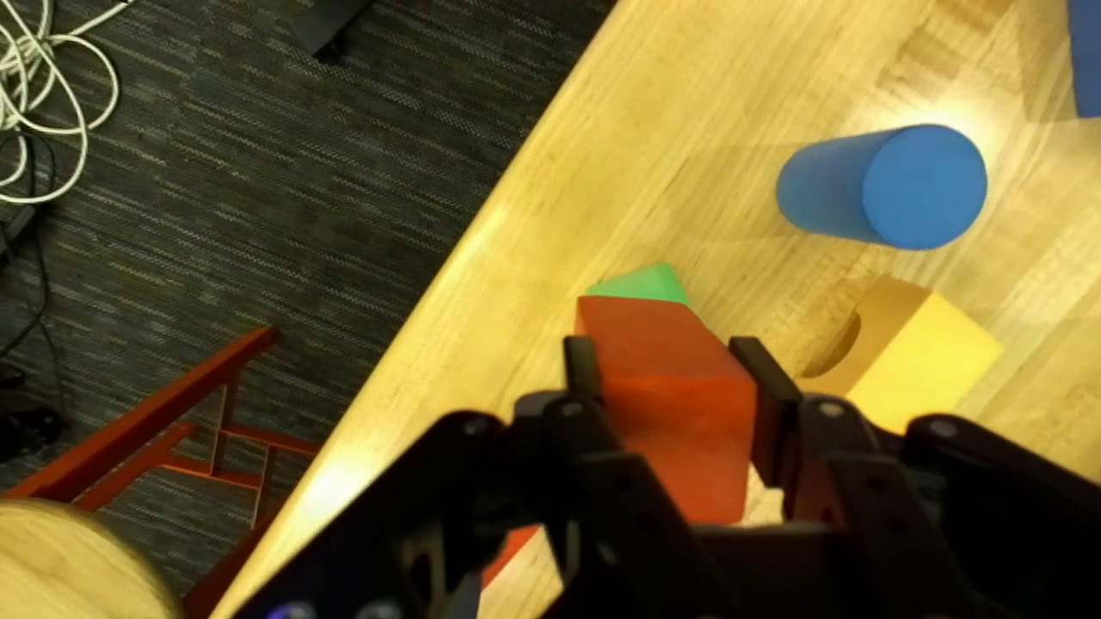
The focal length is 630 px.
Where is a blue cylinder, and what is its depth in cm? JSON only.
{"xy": [884, 187], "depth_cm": 18.8}
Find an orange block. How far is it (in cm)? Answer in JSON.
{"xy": [678, 385], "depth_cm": 13.8}
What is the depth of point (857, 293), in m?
0.274
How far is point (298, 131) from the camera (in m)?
1.154
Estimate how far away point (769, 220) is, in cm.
26.8
